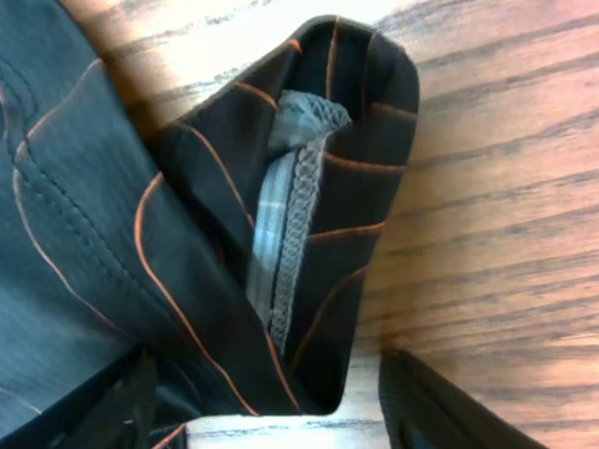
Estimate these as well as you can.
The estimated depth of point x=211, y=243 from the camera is 0.08 metres.
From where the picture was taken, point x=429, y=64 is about 0.08 metres away.
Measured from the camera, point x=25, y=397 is 0.10 metres away.
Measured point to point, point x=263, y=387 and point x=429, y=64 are 0.08 metres apart.
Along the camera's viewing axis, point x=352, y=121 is 0.08 metres out.
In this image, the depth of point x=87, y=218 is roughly 0.08 metres.
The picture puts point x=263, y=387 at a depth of 0.09 metres.
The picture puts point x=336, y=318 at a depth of 0.09 metres.
